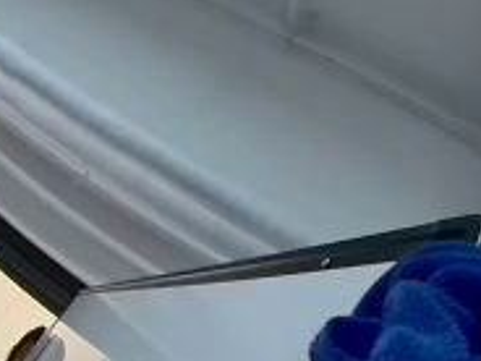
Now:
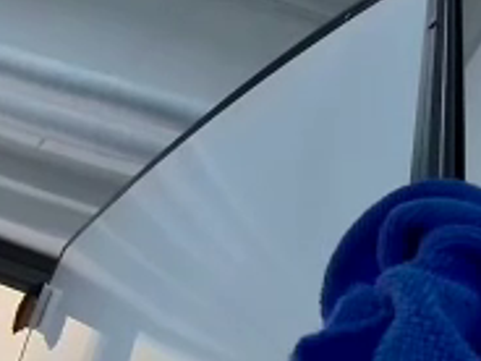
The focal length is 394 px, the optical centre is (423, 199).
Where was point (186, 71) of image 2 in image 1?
[253, 128]
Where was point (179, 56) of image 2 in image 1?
[249, 110]
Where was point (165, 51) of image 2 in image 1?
[237, 102]
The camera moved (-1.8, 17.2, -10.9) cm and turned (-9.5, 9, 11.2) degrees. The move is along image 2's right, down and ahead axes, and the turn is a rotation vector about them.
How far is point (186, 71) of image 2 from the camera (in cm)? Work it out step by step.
Same point in image 1: (253, 128)
Lens distortion: too large to triangulate
Estimated depth ≈ 156.0 cm
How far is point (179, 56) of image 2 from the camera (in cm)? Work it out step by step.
Same point in image 1: (249, 110)
Lens distortion: too large to triangulate
Estimated depth ≈ 157.0 cm
